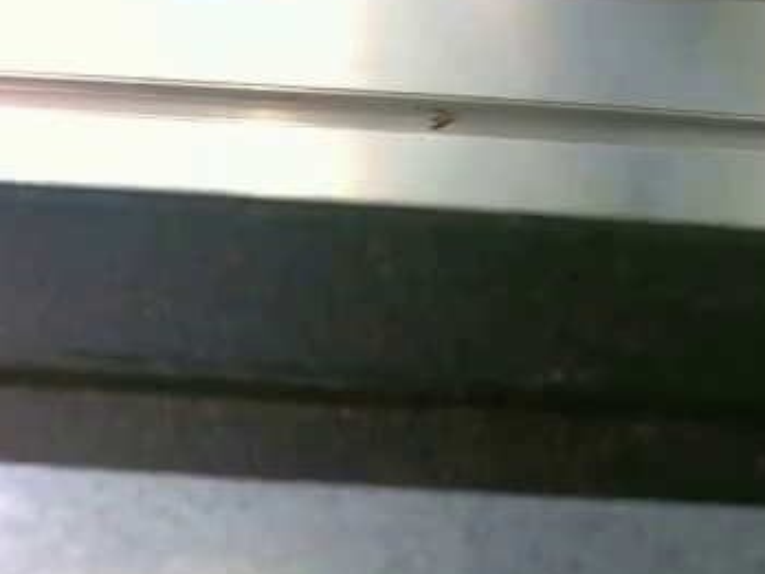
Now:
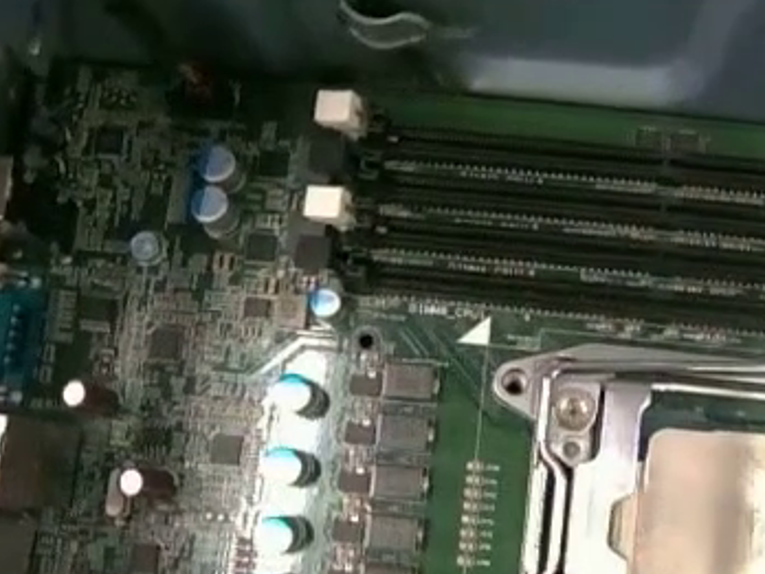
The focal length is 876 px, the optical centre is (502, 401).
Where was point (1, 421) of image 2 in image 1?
out of view
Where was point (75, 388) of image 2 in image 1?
out of view
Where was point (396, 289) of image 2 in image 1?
out of view
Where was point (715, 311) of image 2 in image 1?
out of view
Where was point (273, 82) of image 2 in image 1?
out of view
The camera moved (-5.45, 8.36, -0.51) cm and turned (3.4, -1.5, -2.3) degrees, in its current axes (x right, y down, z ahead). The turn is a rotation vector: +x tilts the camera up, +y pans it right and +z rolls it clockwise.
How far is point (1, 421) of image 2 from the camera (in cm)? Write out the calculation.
In image 1: out of view, so can't triangulate
Depth ≈ 15.5 cm
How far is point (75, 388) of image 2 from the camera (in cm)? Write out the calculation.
In image 1: out of view, so can't triangulate
Depth ≈ 17.2 cm
